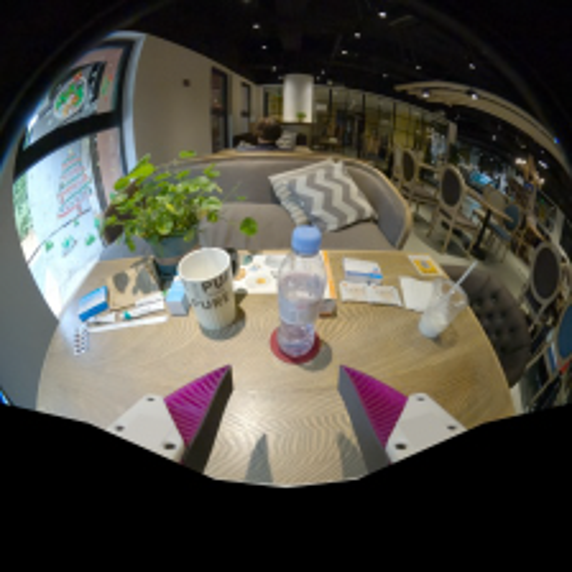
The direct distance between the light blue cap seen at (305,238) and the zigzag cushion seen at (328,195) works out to 102.7 centimetres.
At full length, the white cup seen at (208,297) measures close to 14.2 centimetres.
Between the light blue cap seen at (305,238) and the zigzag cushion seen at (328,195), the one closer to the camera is the light blue cap.
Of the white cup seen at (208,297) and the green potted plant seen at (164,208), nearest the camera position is the white cup.
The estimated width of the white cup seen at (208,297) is 7.0 centimetres.
